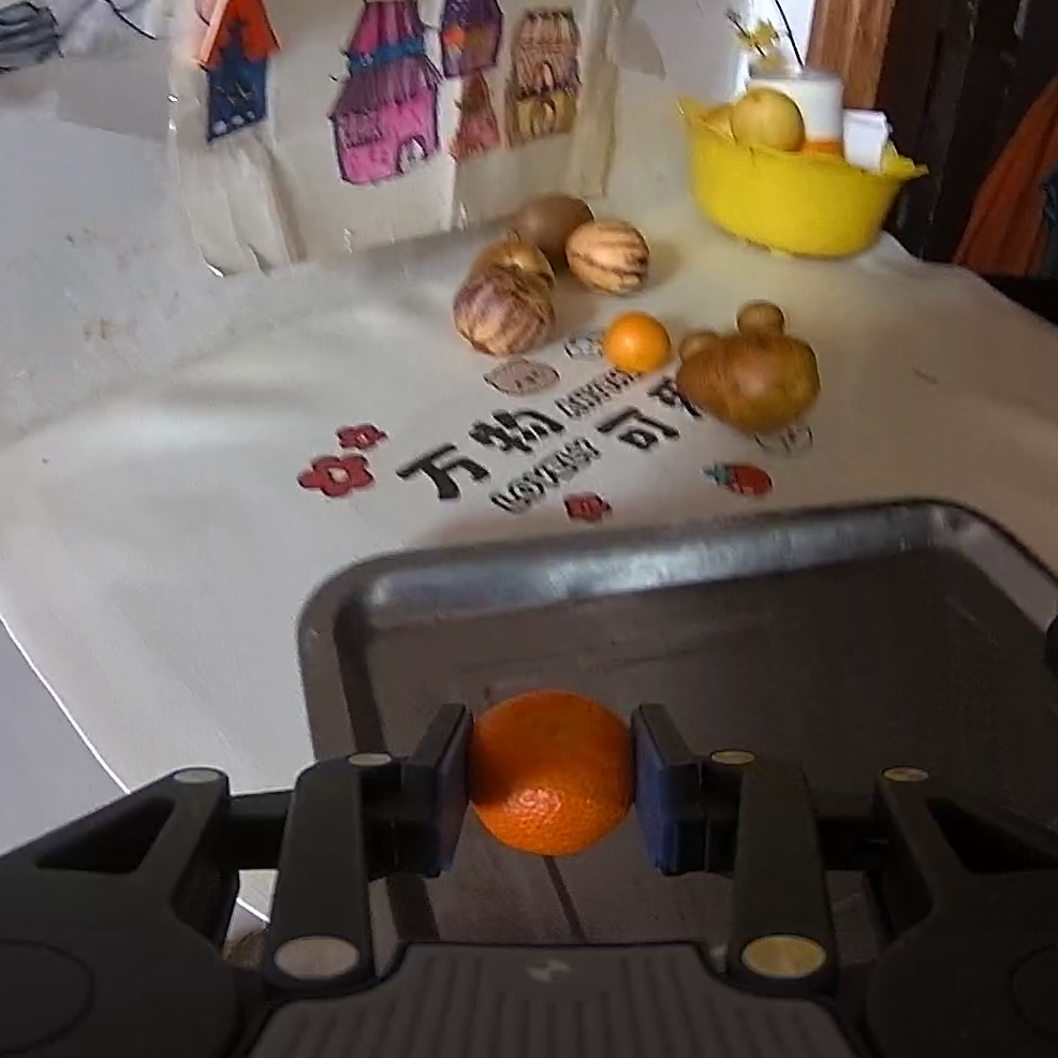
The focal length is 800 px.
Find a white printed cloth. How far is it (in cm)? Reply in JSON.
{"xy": [169, 520], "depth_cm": 29.4}
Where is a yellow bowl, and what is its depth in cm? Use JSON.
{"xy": [791, 193], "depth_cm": 55.3}
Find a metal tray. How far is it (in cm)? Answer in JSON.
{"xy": [651, 563], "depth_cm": 28.7}
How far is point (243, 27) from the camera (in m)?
0.309
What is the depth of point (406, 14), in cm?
37.6
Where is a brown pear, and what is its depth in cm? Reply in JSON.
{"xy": [748, 378], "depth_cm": 36.1}
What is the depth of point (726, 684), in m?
0.255
